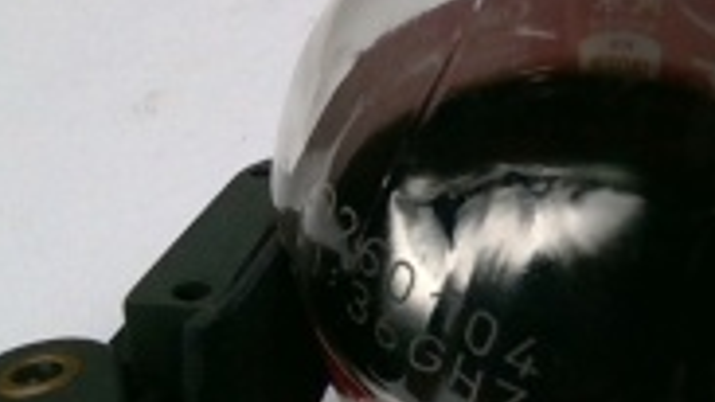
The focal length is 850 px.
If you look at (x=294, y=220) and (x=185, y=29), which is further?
(x=185, y=29)

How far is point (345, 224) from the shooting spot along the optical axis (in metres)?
0.076

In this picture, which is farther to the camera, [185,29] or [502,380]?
[185,29]

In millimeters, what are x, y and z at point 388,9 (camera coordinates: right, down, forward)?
(3, -16, 73)

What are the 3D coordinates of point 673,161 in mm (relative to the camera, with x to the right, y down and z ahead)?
(24, -3, 61)

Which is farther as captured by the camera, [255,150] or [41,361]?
[255,150]

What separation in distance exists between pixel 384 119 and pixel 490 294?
0.017 metres

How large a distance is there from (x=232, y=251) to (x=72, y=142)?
0.189m

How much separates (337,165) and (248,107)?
0.192m

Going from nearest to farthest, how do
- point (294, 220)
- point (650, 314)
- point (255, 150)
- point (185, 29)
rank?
point (650, 314) < point (294, 220) < point (255, 150) < point (185, 29)

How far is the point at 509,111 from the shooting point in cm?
6.5

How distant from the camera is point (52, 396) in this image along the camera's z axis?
7.4 centimetres

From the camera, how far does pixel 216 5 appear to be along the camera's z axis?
0.970ft

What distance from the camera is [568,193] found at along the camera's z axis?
0.063 m

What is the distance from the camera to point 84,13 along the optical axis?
0.976 feet

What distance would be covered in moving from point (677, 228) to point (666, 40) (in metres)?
0.014

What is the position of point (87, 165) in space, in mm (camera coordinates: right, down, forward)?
(-73, -10, 255)

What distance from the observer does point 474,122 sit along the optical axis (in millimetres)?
67

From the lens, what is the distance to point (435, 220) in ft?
0.226

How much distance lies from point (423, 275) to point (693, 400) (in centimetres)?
2.4

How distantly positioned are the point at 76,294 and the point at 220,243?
151 millimetres

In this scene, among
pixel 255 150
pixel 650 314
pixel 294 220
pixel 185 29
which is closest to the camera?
pixel 650 314

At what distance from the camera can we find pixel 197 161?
25.2 cm
